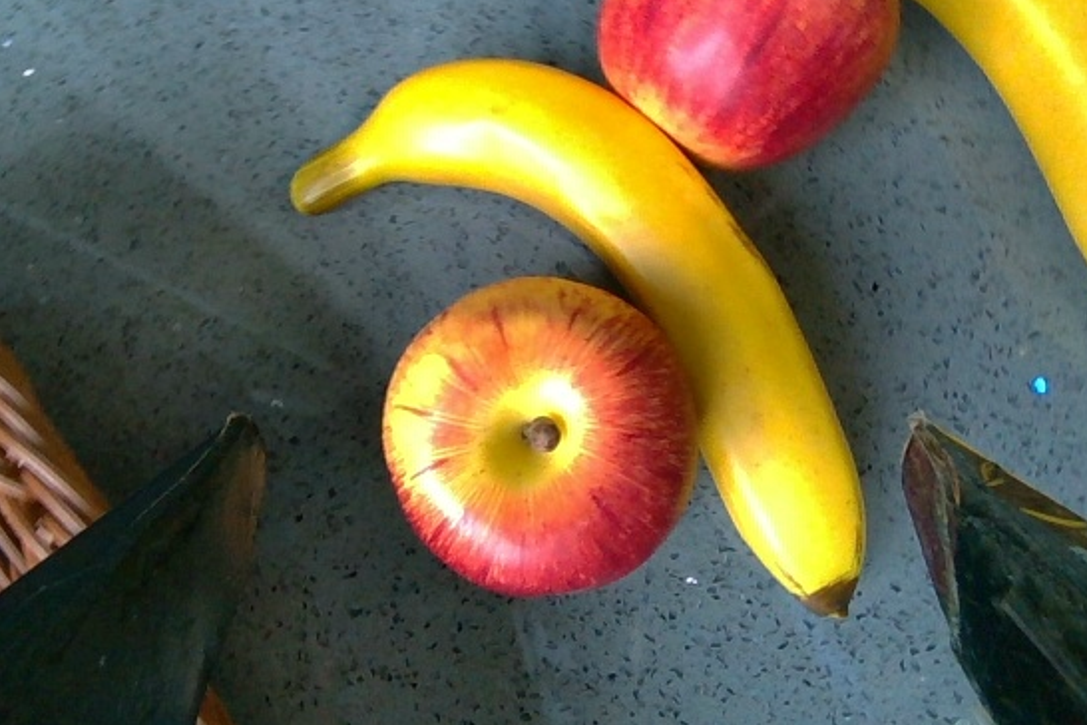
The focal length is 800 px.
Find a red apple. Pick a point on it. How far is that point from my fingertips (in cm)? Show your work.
Where the fingertips would meet: pixel (577, 446), depth: about 10.2 cm
Red apple: pixel (540, 445), depth: about 17.2 cm
Forward = object depth - fingertip depth = 17.2 - 10.2 = 7.0 cm
Right of the fingertips: about -0.2 cm
Down from the fingertips: about 1.4 cm
Distance = sqrt(forward^2 + right^2 + down^2) = sqrt(7.0^2 + (-0.2)^2 + 1.4^2) = 7.1 cm
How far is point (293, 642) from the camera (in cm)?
22.7
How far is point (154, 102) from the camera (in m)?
0.272
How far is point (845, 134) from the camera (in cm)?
25.0
